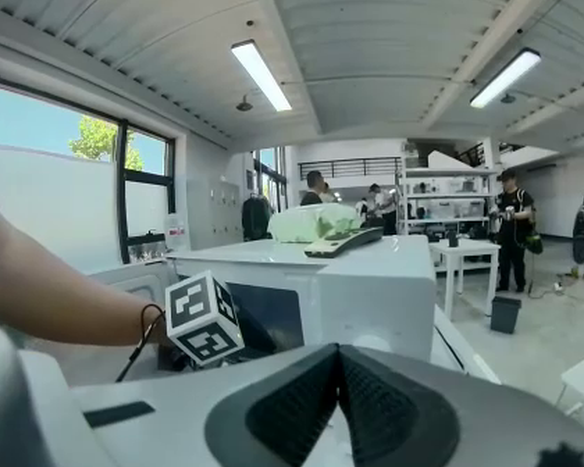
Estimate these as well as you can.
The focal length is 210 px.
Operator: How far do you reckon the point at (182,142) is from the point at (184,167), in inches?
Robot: I'd say 15.4 in.
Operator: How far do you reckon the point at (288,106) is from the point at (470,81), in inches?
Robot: I'd say 85.2 in.
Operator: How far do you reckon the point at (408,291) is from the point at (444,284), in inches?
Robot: I'd say 127.7 in.
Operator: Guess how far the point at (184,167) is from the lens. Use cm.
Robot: 301.8 cm from the camera.
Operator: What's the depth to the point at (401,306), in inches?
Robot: Depth: 5.2 in.
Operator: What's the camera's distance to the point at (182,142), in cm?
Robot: The camera is 300.3 cm from the point at (182,142).
